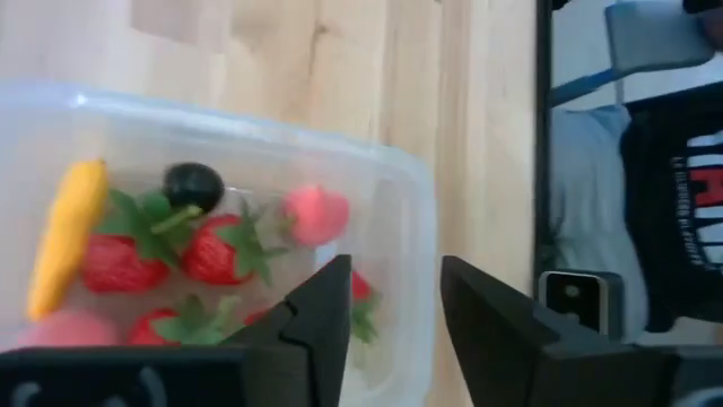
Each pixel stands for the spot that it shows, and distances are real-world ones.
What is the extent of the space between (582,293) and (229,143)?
23.7 centimetres

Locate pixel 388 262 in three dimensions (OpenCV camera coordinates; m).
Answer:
(0.014, 0.033, 0.220)

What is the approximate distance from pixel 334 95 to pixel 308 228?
0.268 feet

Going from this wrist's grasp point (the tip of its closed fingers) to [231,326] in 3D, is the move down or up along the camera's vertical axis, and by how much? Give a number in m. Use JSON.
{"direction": "down", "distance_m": 0.038}

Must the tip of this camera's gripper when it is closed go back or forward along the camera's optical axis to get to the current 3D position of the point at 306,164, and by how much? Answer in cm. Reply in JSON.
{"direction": "forward", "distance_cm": 9.4}

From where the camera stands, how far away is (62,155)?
153mm

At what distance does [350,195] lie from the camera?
21.6cm

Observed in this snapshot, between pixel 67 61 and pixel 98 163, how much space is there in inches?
1.91

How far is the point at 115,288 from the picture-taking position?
150 millimetres

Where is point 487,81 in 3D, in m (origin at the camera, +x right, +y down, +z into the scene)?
(0.094, -0.095, 0.278)

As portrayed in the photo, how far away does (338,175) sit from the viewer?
21.2 centimetres

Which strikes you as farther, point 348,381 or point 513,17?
point 513,17

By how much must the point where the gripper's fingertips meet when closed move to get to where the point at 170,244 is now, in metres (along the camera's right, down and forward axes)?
(-0.097, -0.002, 0.053)

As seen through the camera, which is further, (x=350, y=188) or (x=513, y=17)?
(x=513, y=17)

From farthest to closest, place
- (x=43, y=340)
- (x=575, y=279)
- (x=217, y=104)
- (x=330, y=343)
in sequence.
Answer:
1. (x=575, y=279)
2. (x=217, y=104)
3. (x=43, y=340)
4. (x=330, y=343)

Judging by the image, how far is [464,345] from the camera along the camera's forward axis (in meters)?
0.088

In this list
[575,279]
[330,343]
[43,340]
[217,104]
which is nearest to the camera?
[330,343]

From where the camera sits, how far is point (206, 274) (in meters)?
0.166

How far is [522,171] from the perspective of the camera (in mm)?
284

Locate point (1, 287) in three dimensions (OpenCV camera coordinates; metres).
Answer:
(-0.138, 0.031, 0.138)

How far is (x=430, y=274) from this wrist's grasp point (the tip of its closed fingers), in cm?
12.4

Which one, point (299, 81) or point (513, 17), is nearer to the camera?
point (299, 81)

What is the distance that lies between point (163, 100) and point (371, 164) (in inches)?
4.47

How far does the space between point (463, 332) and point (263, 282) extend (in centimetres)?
12.3

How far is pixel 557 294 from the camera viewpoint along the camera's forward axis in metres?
0.254

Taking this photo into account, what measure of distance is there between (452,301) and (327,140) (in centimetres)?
13.8

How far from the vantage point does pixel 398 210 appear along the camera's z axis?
0.743 feet
